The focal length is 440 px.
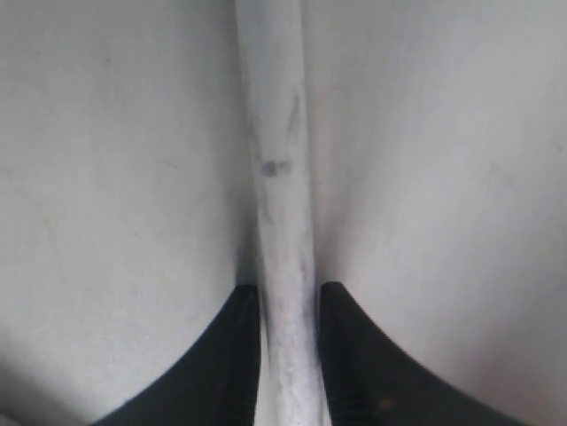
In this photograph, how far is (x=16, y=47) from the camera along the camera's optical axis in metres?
0.092

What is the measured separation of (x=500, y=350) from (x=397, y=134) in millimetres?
85

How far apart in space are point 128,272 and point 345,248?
58mm

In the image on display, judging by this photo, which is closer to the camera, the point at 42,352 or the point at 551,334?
the point at 42,352

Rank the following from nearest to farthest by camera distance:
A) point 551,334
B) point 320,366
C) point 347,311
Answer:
point 347,311 < point 320,366 < point 551,334

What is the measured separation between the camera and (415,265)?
130mm

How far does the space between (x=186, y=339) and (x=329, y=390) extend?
4.1 centimetres

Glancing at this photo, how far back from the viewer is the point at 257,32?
0.316 ft

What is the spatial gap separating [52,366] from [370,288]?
0.088 metres

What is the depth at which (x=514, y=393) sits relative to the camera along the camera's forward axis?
0.155 metres

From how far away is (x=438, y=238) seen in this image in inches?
5.10

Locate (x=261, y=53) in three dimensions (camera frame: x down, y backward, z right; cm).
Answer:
(-3.2, -9.7, -0.5)

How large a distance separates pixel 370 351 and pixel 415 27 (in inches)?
3.10

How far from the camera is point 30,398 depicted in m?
0.114

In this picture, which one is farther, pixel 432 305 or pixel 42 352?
pixel 432 305

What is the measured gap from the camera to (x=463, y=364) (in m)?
0.145

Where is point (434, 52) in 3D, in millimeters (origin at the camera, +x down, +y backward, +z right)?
(-37, -114, 39)

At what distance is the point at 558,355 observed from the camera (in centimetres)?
15.5

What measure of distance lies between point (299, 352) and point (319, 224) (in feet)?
0.114

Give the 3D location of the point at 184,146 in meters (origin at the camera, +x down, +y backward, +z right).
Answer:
(-0.012, -0.105, -0.023)

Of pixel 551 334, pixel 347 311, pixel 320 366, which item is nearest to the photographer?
pixel 347 311

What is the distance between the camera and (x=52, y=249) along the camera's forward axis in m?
0.105

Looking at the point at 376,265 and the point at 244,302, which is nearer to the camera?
the point at 244,302
